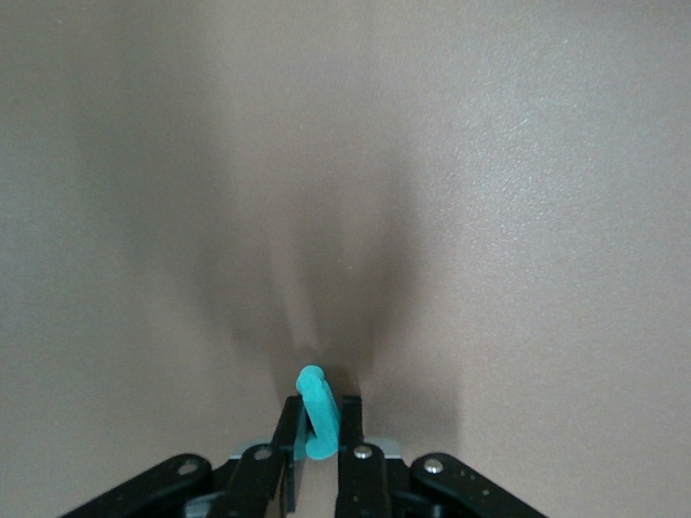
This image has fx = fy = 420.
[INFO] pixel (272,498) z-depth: 9.8 cm.
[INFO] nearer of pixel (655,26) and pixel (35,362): Pixel (655,26).
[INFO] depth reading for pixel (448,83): 13.7 cm.
